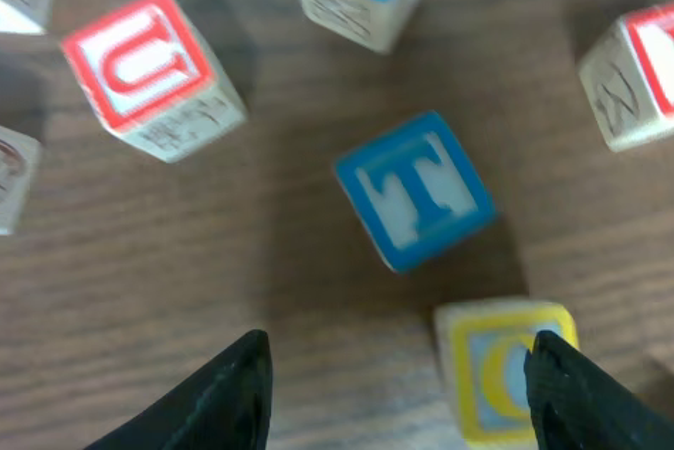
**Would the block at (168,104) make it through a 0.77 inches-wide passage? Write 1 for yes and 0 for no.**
0

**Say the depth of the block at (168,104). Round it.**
Depth: 4 inches.

